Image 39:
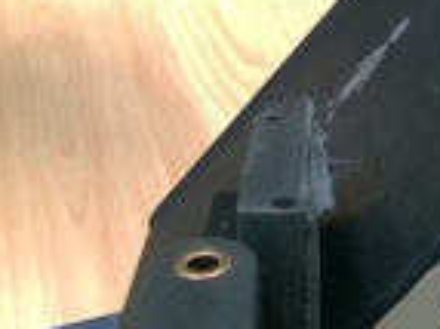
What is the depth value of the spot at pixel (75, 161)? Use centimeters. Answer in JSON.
{"estimate_cm": 37.9}
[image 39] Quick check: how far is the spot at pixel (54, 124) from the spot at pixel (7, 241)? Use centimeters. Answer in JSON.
{"estimate_cm": 8.3}
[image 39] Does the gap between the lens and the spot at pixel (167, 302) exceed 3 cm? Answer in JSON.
{"estimate": true}
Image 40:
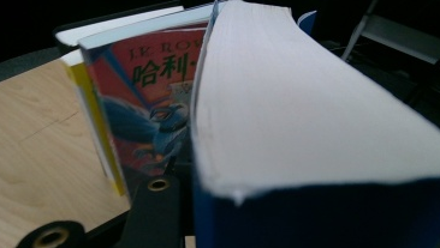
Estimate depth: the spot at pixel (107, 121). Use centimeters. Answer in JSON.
{"estimate_cm": 22.7}
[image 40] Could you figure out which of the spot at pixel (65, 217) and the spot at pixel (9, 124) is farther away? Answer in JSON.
{"estimate": "spot at pixel (9, 124)"}
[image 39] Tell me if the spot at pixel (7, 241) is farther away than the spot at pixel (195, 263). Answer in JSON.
{"estimate": true}
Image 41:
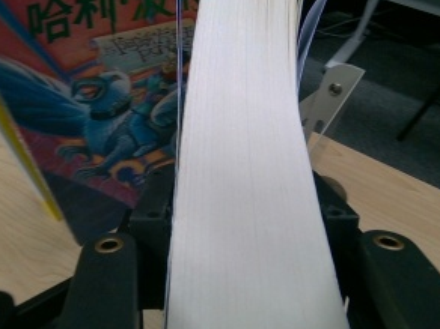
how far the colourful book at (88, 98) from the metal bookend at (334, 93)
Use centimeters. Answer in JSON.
{"estimate_cm": 17.8}
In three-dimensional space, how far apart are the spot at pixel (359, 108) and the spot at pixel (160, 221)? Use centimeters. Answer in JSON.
{"estimate_cm": 157.5}
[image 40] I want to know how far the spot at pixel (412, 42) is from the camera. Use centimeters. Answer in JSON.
{"estimate_cm": 154.7}
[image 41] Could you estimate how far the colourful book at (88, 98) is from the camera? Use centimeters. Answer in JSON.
{"estimate_cm": 21.7}
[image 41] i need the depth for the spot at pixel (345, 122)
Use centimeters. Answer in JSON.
{"estimate_cm": 142.7}
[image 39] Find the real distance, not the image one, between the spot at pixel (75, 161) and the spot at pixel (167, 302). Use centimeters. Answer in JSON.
{"estimate_cm": 31.8}
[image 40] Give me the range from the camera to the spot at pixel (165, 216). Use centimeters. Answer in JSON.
{"estimate_cm": 6.8}
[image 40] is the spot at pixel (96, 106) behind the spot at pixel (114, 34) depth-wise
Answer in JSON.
{"estimate": true}
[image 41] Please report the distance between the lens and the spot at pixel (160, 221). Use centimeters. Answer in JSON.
{"estimate_cm": 7.3}
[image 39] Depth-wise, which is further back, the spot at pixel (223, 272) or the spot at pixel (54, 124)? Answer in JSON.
{"estimate": "spot at pixel (54, 124)"}
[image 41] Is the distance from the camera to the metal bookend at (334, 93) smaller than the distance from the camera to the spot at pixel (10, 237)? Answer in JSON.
{"estimate": true}
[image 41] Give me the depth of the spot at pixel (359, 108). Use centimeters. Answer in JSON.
{"estimate_cm": 149.2}
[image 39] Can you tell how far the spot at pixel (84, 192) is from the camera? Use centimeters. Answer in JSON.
{"estimate_cm": 36.3}
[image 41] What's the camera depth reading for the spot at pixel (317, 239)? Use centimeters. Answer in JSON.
{"estimate_cm": 7.4}
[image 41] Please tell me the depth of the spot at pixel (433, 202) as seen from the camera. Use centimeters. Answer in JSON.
{"estimate_cm": 37.9}
